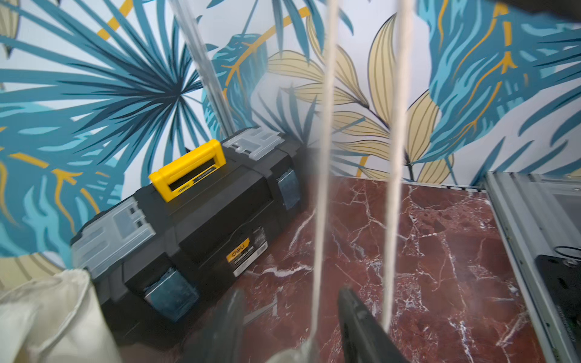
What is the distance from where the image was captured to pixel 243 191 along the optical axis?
35.3cm

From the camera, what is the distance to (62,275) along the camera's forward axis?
240mm

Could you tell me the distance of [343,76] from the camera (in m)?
0.49

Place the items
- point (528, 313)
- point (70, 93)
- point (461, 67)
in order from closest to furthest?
point (528, 313) → point (70, 93) → point (461, 67)

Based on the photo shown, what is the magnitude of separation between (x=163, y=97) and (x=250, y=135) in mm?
258

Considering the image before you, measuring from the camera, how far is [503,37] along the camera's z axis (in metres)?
0.36

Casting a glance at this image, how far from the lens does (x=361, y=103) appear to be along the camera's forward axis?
1.674 ft

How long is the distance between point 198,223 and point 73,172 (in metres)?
0.28

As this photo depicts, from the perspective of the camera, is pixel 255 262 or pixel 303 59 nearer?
pixel 255 262

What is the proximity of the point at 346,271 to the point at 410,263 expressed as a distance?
0.390ft

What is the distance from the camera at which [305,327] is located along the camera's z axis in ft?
1.10

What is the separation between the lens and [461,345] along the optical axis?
11.25 inches

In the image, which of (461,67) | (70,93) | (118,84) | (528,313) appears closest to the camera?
(528,313)

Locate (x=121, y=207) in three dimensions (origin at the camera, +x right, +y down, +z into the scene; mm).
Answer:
(-296, 43, 356)

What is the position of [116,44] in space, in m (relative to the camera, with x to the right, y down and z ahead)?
(-0.362, -0.266, 0.425)

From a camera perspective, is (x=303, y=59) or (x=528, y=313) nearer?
(x=528, y=313)

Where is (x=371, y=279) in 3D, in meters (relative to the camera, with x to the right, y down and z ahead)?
(0.148, 0.169, 0.372)

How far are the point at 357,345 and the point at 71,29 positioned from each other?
59.5 centimetres

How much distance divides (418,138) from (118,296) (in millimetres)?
642

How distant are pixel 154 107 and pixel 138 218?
30.2cm

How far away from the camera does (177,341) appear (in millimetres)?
349

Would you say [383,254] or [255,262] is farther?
[255,262]

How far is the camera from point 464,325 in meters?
0.30
